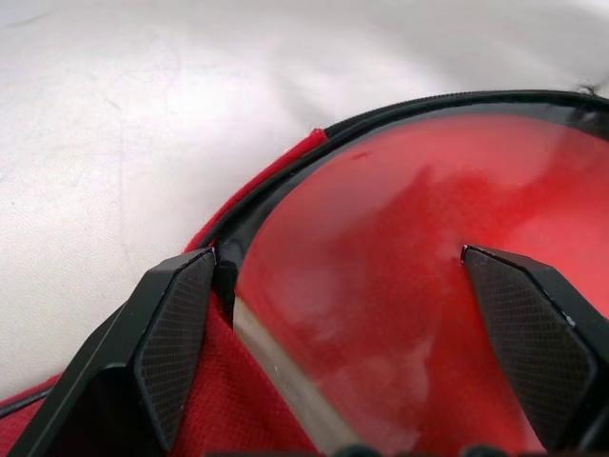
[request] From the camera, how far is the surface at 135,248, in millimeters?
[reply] 119 millimeters.
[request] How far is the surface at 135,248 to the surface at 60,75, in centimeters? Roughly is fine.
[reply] 10 centimeters.
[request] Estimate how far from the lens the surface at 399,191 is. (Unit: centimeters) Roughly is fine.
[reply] 11 centimeters.
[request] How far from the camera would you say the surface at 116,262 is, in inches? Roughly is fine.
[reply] 5 inches.
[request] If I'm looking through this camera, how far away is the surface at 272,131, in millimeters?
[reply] 153 millimeters.
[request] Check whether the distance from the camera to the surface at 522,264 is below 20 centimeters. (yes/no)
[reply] Yes.
